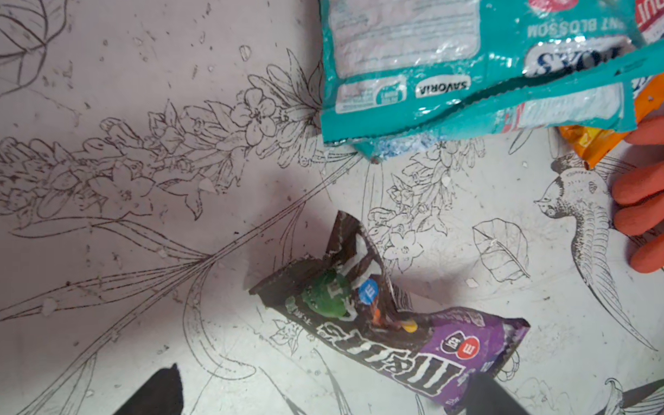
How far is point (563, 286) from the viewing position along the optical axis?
0.238 meters

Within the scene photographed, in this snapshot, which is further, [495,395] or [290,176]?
[290,176]

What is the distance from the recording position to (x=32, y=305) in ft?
0.431

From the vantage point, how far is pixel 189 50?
14.9 centimetres

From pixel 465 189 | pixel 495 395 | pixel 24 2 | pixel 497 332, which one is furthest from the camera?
pixel 465 189

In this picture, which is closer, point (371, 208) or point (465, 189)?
point (371, 208)

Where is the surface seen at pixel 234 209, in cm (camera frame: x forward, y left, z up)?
(15.8, 4.3, 0.0)

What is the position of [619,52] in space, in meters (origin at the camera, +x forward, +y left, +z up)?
(0.143, -0.112, 0.057)

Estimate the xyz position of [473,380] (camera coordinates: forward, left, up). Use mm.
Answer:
(95, -35, -40)

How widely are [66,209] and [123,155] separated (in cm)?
2.7

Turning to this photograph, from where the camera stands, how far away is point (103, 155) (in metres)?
0.139

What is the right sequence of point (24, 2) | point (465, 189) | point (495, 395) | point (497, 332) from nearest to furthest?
point (495, 395) → point (24, 2) → point (497, 332) → point (465, 189)

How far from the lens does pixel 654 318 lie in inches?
10.78

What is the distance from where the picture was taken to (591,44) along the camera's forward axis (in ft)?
0.461

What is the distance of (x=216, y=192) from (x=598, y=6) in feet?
0.541

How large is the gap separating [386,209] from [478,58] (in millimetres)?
78

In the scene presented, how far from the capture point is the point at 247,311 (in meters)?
0.161

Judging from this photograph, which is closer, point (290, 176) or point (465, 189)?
point (290, 176)

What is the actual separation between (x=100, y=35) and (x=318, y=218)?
4.48 inches

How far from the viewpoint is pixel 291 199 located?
16.8cm

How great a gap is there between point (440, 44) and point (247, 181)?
0.310 feet

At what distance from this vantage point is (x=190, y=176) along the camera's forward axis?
0.151 metres

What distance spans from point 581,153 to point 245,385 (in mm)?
222
